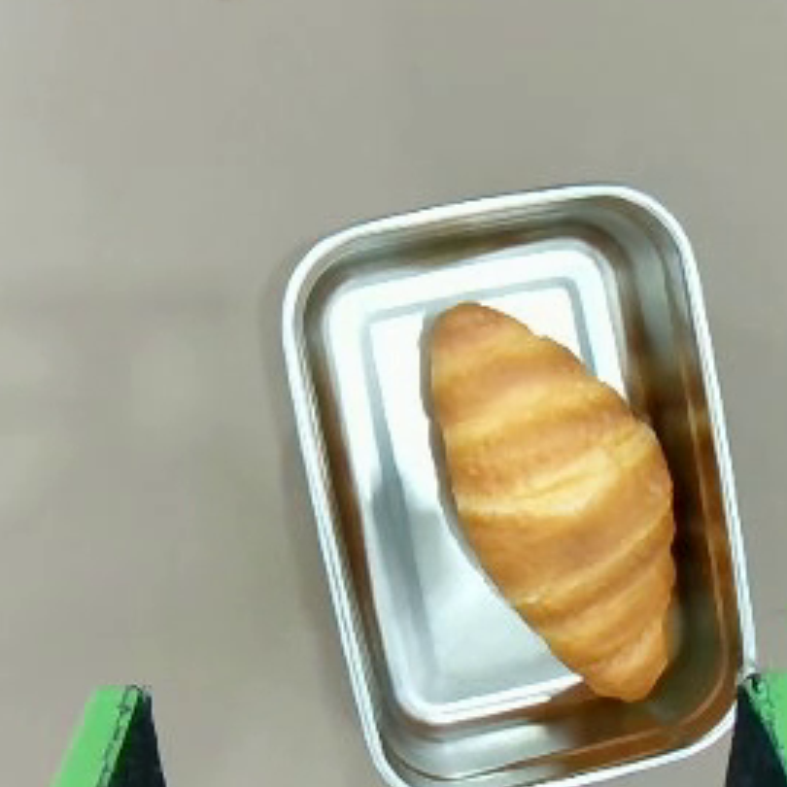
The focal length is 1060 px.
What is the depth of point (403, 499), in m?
0.365
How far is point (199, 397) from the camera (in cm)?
35.9
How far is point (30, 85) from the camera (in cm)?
34.5
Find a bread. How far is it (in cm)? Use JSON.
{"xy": [558, 473], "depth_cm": 32.0}
